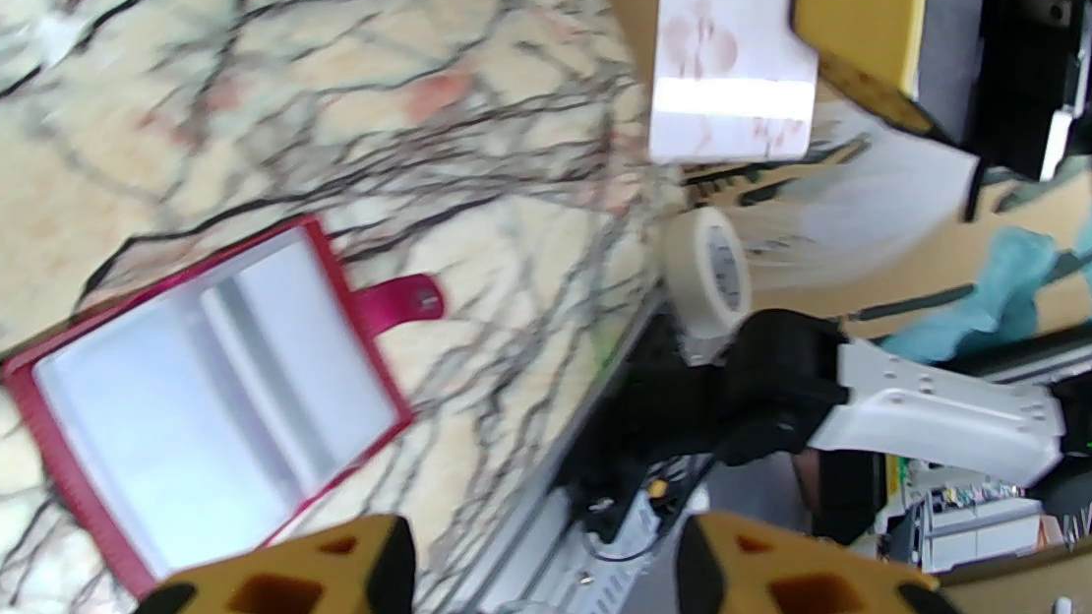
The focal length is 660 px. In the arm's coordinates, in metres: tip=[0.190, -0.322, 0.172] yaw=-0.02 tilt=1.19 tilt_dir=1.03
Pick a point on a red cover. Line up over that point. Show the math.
Red cover: at (411, 298)
Where the gripper would land: (150, 485)
Error right in the image ≈ 0.102 m
Error up in the image ≈ 0.095 m
Image right, in the arm's axes = (cos(yaw), sin(yaw)) = (cos(-0.02), sin(-0.02)) = (1.000, -0.020)
Image up, in the arm's axes = (-sin(yaw), cos(yaw)) = (0.020, 1.000)
Move = error right * image right + error up * image up = 0.102 * (1.000, -0.020) + 0.095 * (0.020, 1.000) = (0.104, 0.093) m
Goal = tip + move = (0.190, -0.322) + (0.104, 0.093) = (0.294, -0.229) m
Length of the move = sqrt(0.104^2 + 0.093^2) = 0.140 m
Already lined up (within 0.02 m)? 0.140 >= 0.02, so no
